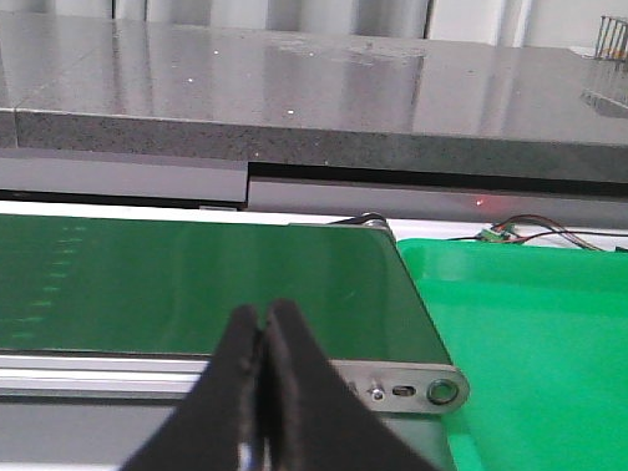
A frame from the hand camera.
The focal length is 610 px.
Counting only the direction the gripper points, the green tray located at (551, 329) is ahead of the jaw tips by 305 mm.
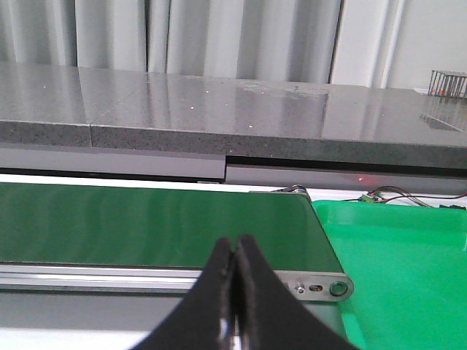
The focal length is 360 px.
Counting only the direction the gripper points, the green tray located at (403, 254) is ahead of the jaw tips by 301 mm.
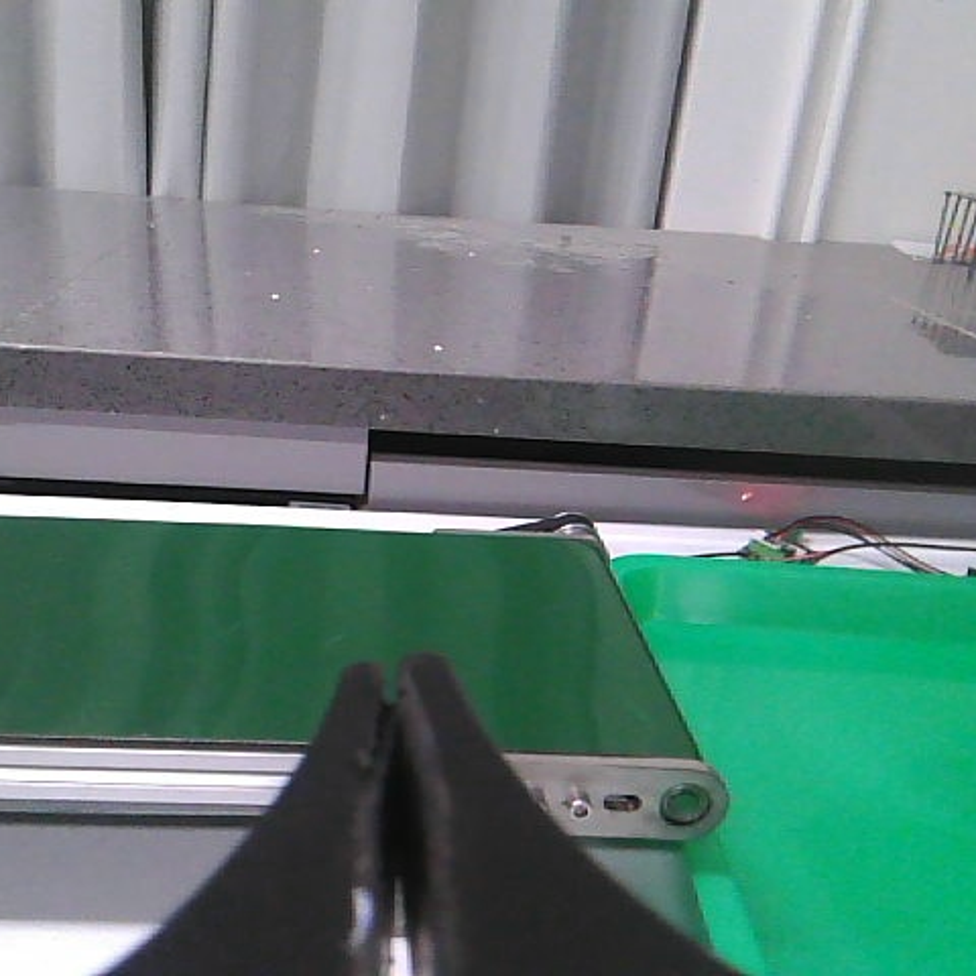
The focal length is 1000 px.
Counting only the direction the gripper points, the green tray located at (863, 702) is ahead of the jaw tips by 307 mm.
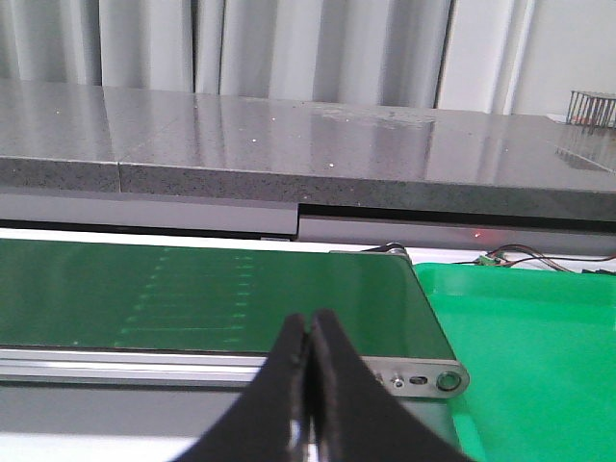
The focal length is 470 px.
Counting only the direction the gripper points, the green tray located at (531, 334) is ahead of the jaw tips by 302 mm.
